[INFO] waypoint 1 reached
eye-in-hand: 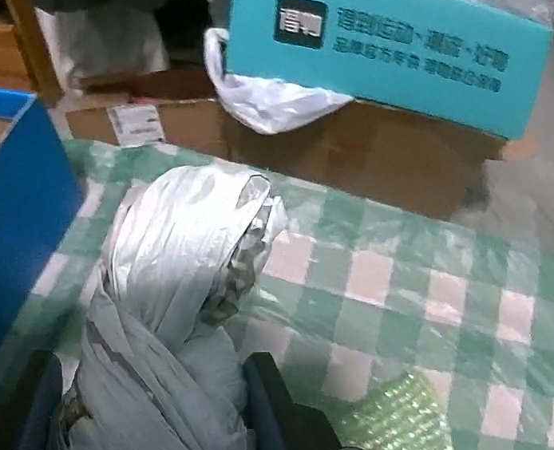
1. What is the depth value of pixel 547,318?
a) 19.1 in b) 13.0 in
b
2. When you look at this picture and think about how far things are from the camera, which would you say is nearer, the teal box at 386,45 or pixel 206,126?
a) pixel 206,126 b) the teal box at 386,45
b
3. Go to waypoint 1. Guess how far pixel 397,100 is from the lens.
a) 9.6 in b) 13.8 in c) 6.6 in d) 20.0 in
d
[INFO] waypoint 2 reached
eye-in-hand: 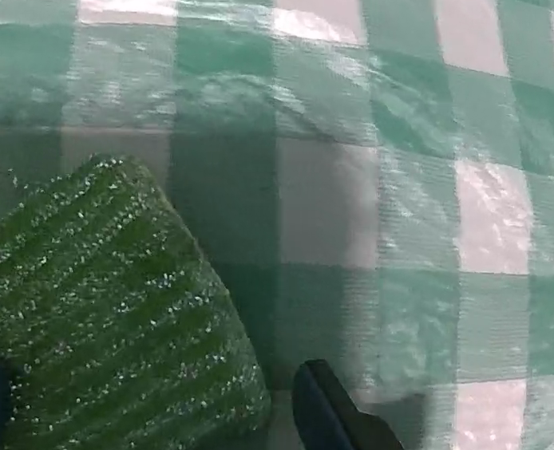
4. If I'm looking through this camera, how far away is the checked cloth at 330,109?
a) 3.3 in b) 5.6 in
b
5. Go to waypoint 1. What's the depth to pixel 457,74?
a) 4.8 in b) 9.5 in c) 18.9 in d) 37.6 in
c
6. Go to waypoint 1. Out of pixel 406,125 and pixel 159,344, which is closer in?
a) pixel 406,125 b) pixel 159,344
b
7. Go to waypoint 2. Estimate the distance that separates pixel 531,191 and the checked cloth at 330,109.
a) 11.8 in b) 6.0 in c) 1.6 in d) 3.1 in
d
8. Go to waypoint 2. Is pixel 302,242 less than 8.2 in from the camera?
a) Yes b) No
a
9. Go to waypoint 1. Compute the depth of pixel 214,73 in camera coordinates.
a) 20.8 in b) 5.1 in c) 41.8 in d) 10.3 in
a
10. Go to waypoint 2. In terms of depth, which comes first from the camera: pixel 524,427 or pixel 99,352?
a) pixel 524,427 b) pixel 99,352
b
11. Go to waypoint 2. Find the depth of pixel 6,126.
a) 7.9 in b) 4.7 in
b
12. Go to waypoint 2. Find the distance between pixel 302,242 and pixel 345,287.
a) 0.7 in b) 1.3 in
a
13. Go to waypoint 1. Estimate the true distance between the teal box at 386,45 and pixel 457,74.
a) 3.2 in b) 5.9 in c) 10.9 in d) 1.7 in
a
